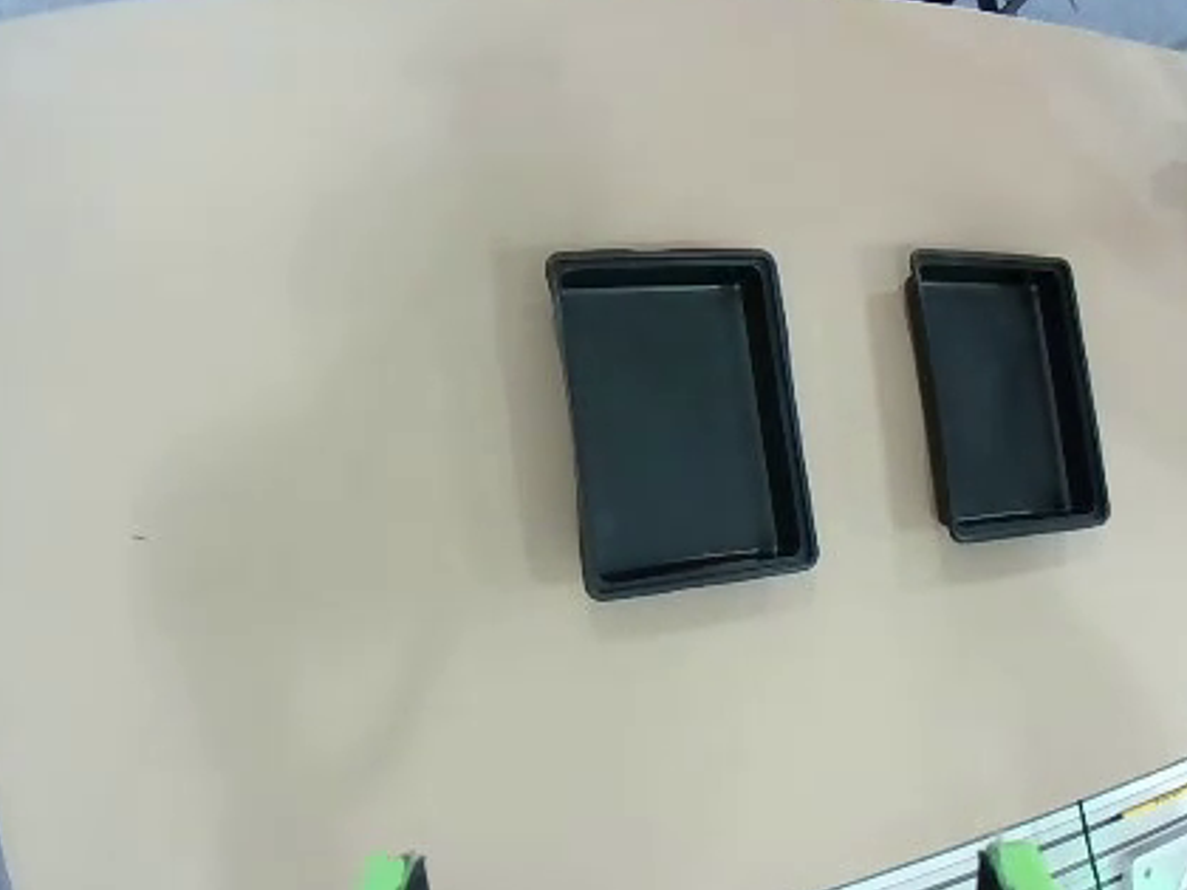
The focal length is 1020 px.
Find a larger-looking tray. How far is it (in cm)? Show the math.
Position in the image: (674, 425)
Opposite edges: (655, 251), (703, 586)
Size in pixels = sqrt((703 - 655)**2 + (586 - 251)**2) = 338 px
Actual size ~ 19.1 cm
Depth = focal length * actual size / size in pixels = 1020 * 19.1 / 338 = 57.6 cm
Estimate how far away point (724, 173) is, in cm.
60.4
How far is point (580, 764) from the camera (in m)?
0.56
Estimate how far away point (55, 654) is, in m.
0.46
